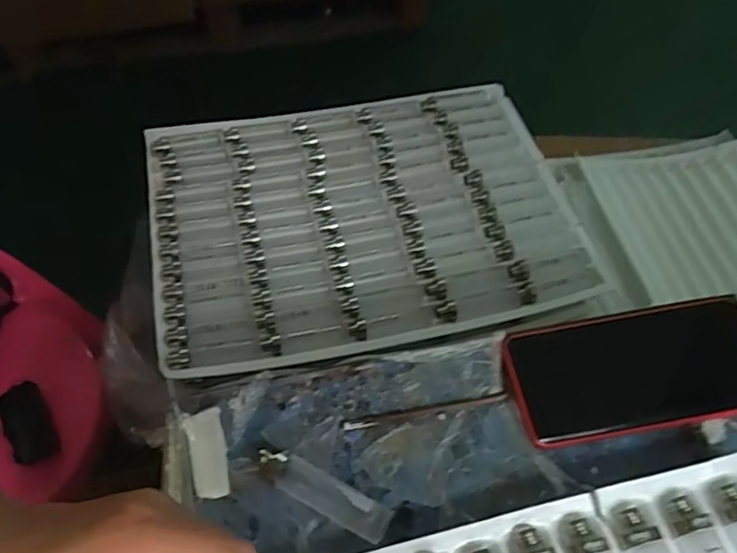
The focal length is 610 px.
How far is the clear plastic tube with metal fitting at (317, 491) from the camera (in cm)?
35.4
